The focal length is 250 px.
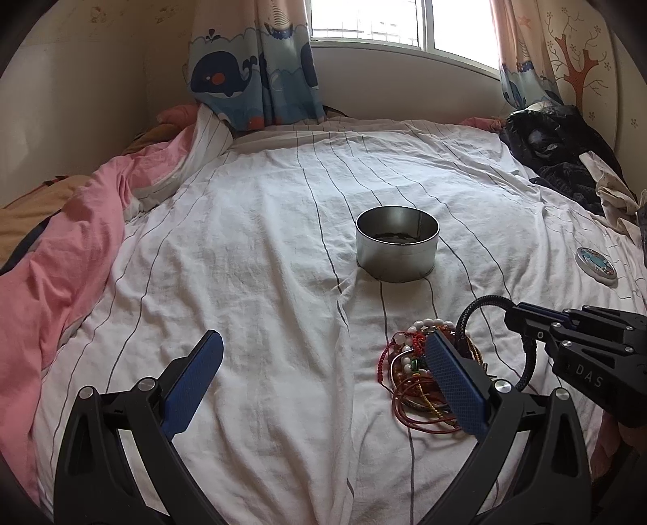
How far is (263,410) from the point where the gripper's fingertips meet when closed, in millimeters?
76

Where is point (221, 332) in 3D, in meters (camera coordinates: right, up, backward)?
(-0.087, -0.061, -0.200)

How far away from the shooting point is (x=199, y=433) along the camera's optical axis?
12.6cm

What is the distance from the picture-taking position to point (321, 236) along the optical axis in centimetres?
33.4

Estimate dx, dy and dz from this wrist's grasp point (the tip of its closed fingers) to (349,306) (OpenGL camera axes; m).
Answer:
(0.026, -0.005, -0.099)

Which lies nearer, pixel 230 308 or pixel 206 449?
pixel 206 449

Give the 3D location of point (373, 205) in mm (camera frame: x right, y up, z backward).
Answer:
(86, 97, -402)

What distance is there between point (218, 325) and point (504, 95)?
1551 mm

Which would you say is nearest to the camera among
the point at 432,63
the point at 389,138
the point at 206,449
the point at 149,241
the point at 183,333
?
the point at 206,449

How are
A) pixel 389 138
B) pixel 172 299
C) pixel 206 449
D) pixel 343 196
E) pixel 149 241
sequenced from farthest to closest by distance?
pixel 389 138 > pixel 343 196 > pixel 149 241 > pixel 172 299 > pixel 206 449

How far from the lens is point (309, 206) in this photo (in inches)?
15.44

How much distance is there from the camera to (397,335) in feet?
0.638

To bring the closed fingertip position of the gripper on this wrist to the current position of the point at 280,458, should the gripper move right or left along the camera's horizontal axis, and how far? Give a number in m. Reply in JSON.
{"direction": "left", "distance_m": 0.024}

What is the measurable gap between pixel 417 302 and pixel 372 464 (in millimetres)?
161

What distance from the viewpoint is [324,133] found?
0.767 metres

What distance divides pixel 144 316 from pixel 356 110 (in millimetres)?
1118

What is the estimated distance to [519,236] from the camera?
11.66 inches

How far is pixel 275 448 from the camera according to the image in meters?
0.120

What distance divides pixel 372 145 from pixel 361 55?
1.838 feet

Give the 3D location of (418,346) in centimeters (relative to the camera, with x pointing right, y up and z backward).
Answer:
(7.6, -6.5, -17.8)

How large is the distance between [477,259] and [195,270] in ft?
1.120

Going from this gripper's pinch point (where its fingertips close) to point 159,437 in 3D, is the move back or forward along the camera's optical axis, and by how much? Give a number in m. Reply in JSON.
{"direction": "back", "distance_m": 0.089}

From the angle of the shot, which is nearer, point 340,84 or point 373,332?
point 373,332

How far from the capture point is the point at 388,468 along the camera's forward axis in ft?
0.342

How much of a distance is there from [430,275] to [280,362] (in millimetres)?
187

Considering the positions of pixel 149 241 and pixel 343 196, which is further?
pixel 343 196

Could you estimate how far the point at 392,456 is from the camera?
0.362 feet
